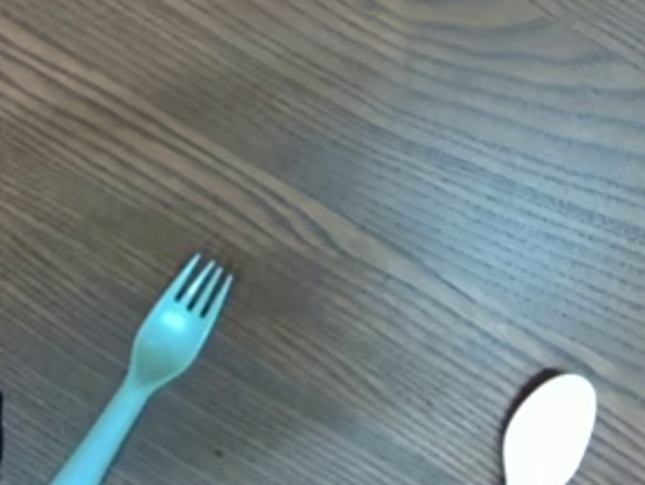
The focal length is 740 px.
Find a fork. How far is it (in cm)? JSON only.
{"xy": [179, 323], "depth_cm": 29.8}
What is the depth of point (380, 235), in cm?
31.3
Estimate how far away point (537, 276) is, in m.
0.315
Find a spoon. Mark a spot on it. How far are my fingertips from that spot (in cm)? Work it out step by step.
Where the fingertips would meet: at (357, 408), depth ≈ 9.5 cm
Spoon: at (551, 427), depth ≈ 30.4 cm
Ahead = object depth - fingertip depth = 30.4 - 9.5 = 20.9 cm
Right of the fingertips ≈ 7.9 cm
Down from the fingertips ≈ 8.2 cm
Total distance = √(ahead² + right² + down²) = √(20.9² + 7.9² + 8.2²) = 23.8 cm
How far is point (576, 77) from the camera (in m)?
0.324
